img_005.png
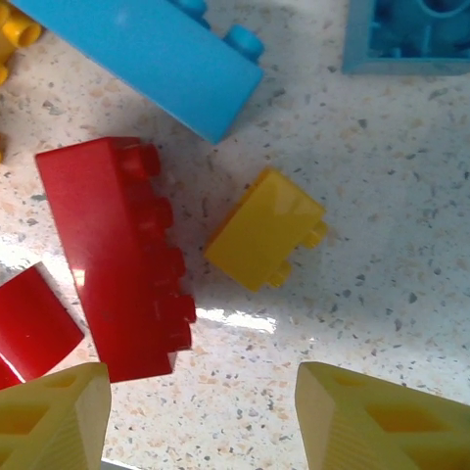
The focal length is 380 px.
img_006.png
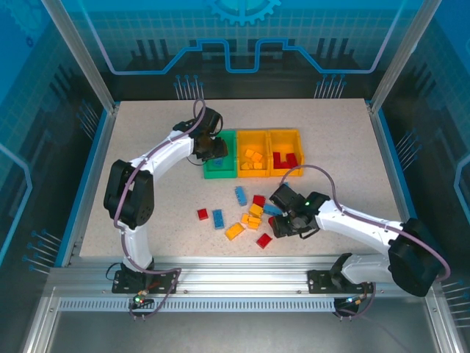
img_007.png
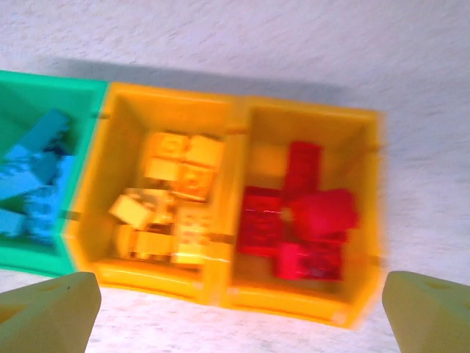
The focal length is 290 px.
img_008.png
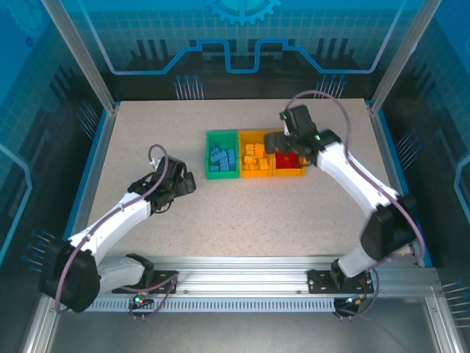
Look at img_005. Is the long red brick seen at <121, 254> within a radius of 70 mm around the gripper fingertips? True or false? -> True
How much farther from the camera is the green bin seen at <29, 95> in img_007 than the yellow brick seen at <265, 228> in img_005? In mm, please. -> 179 mm
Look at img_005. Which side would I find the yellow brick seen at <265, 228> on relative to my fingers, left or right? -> Right
